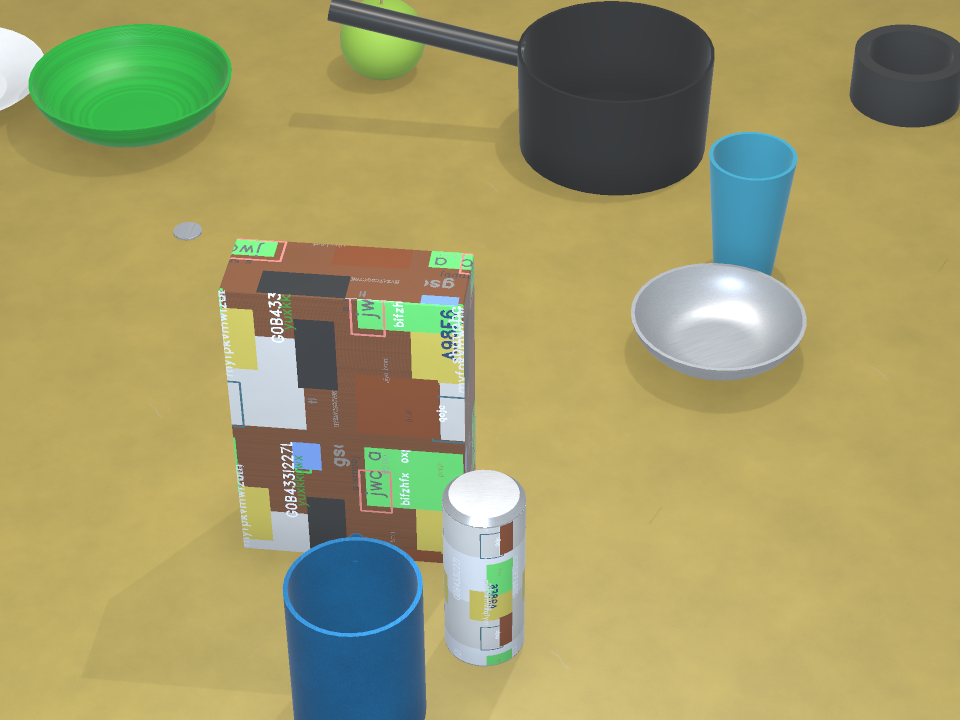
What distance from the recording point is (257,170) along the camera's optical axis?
185.9cm

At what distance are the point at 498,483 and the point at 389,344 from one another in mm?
113

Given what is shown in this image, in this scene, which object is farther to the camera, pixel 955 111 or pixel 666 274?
pixel 955 111

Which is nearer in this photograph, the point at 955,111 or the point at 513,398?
the point at 513,398

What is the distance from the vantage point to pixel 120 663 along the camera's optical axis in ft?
4.62

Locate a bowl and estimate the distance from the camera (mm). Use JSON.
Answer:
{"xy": [718, 320], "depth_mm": 1684}

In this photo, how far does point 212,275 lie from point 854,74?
2.028 feet

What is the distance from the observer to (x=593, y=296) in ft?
5.63

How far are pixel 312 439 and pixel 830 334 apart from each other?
1.548 ft

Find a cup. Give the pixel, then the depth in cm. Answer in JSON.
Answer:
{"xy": [749, 197], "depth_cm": 166.1}

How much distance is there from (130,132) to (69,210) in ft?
0.28

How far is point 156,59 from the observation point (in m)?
1.97

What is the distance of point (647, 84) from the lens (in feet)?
6.35

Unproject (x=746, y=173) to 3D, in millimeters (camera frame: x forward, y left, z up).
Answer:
(1720, -216, 151)

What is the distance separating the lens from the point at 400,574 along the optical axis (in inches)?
52.67

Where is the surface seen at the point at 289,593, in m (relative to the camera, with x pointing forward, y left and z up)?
(1.313, 0.118, -0.144)

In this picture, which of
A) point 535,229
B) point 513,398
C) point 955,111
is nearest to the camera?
point 513,398

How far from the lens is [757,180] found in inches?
64.92

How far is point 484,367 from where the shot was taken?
5.400 ft
